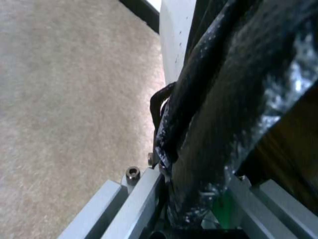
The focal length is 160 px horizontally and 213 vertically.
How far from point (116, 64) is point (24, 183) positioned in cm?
27.7

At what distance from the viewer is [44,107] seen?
32.6 centimetres

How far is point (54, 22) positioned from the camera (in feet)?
1.17

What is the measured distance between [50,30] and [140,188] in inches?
15.96

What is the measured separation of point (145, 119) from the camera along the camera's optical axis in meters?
0.46

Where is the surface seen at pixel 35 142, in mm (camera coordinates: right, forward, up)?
(-238, 311, -31)

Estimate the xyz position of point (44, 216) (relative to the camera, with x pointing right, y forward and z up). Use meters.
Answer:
(-0.217, 0.303, -0.135)

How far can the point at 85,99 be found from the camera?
14.74 inches

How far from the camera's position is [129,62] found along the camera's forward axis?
458 millimetres

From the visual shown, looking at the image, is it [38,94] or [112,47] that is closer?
[38,94]

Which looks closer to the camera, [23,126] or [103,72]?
[23,126]

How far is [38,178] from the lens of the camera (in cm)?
30.6

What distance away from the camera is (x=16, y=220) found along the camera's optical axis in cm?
28.2

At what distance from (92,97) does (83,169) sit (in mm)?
125

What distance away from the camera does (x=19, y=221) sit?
28.3 cm

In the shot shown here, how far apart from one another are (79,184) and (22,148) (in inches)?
4.50
